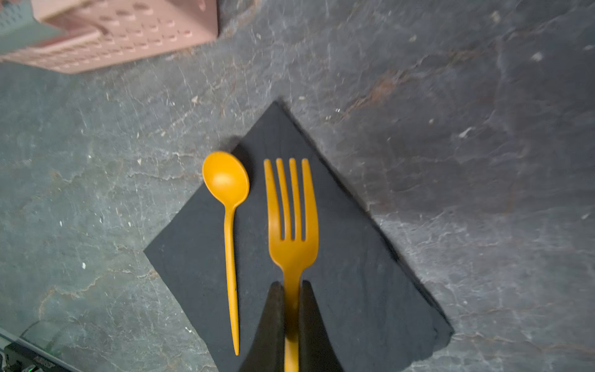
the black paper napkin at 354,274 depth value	6.1 in.
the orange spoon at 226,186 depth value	6.6 in.
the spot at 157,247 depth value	8.3 in.
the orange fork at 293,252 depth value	3.6 in.
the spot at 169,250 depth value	8.1 in.
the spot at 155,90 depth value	7.7 in.
